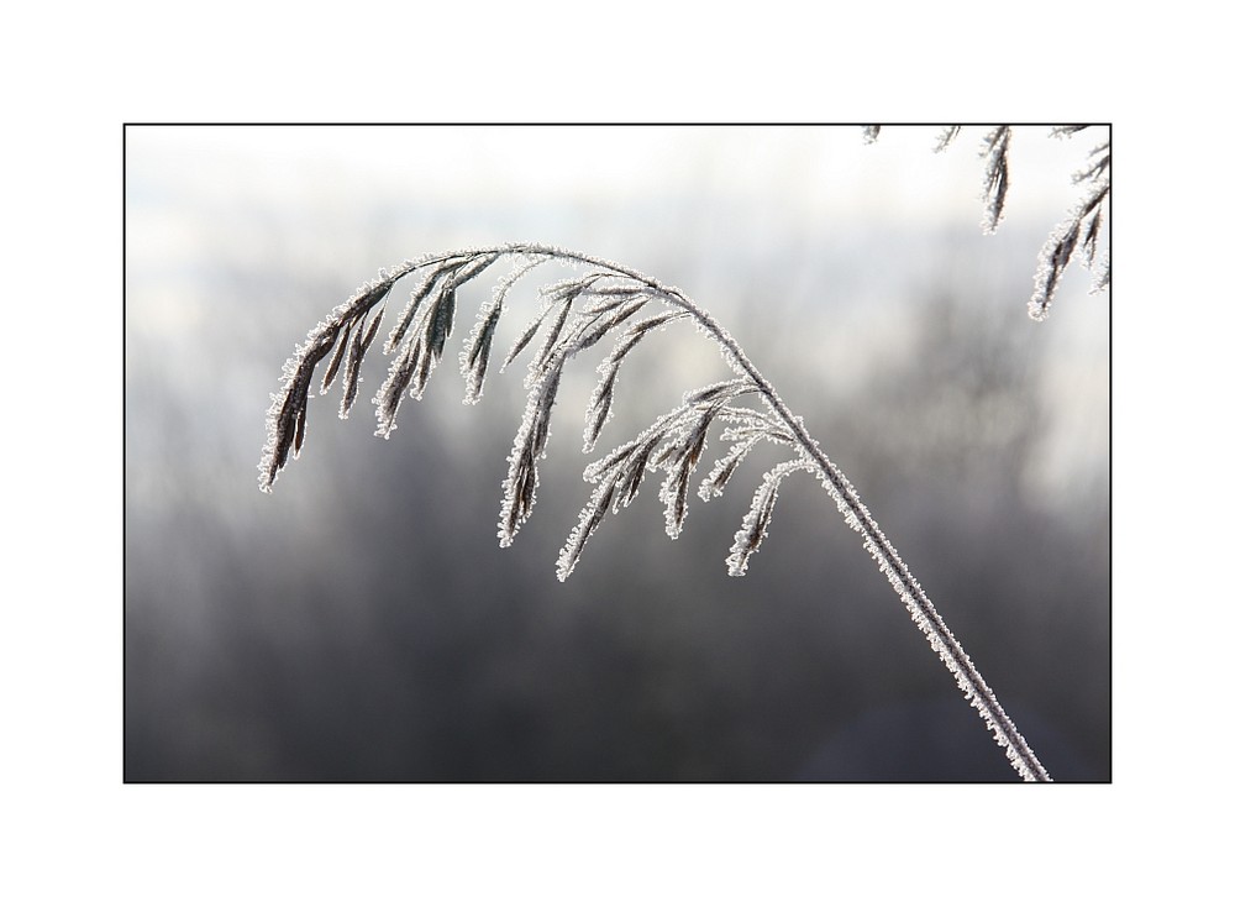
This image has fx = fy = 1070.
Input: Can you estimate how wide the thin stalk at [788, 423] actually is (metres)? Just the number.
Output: 0.003
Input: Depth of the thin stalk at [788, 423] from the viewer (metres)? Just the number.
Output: 0.158
